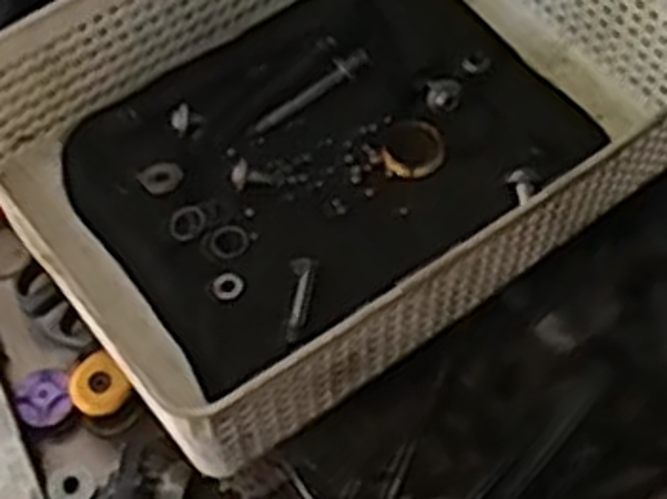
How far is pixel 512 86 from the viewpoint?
65.5cm

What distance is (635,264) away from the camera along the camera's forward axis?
1.770 ft

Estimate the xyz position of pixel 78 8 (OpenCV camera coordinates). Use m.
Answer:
(-0.132, -0.126, 0.616)

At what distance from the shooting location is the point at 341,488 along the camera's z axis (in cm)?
57.1

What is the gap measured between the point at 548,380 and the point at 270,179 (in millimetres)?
187

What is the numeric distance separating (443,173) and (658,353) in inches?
5.87

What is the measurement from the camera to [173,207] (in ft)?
2.06

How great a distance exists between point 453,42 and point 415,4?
0.03 meters

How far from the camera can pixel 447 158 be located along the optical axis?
630 millimetres

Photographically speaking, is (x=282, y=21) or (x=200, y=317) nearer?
(x=200, y=317)

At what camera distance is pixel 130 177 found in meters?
0.63

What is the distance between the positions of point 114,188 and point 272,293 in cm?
10.7

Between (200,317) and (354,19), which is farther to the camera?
(354,19)

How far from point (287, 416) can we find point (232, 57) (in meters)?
0.24

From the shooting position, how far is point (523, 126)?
64.0cm

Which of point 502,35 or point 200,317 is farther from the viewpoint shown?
point 502,35

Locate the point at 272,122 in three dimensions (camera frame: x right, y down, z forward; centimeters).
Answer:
(-3.3, -7.0, 65.1)

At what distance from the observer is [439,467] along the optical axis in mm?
586

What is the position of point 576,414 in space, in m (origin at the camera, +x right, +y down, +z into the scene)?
(0.108, 0.073, 0.527)

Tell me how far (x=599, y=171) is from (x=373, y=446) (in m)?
0.17

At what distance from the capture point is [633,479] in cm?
58.5
